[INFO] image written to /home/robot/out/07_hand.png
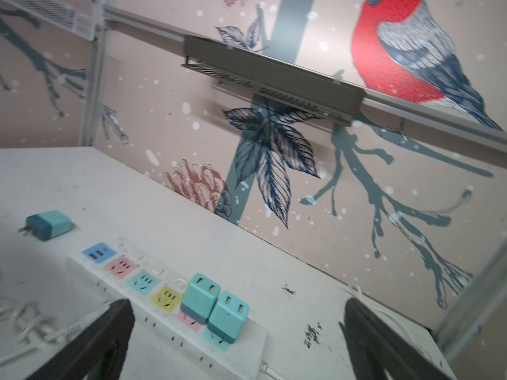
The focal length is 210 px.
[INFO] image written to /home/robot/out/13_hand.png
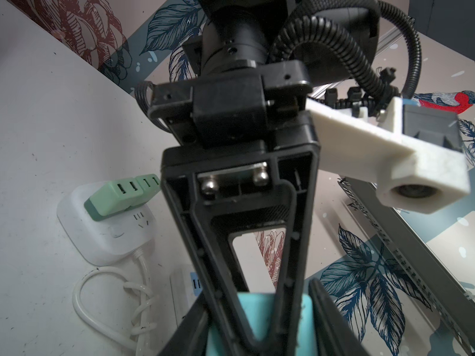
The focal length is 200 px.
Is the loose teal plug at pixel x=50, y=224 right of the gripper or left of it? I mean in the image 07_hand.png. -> left
